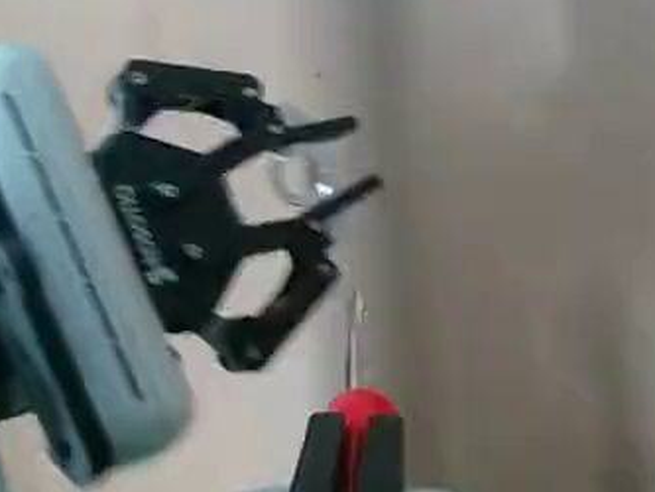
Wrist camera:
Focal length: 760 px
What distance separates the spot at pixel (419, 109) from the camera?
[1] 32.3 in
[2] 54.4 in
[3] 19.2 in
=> 3
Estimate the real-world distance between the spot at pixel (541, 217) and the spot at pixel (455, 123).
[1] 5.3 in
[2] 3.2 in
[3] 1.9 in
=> 2
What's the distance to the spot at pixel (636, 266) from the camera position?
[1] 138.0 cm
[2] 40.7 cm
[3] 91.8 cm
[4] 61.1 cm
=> 2
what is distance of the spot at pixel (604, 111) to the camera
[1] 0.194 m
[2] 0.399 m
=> 2
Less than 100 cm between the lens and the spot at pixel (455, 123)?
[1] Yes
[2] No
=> 1
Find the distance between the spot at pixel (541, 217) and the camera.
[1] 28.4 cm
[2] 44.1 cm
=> 2
